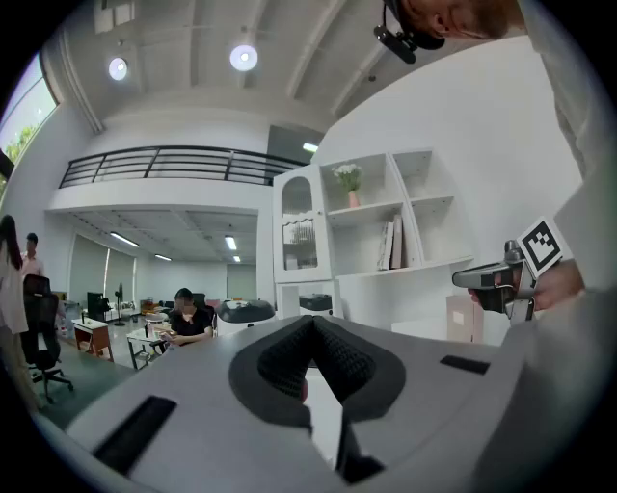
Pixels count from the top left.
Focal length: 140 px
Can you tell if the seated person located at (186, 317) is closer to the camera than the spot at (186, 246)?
yes
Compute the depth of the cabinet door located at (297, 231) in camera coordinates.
2.4 ft
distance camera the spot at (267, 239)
6.9 ft
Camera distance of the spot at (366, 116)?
4.3 ft
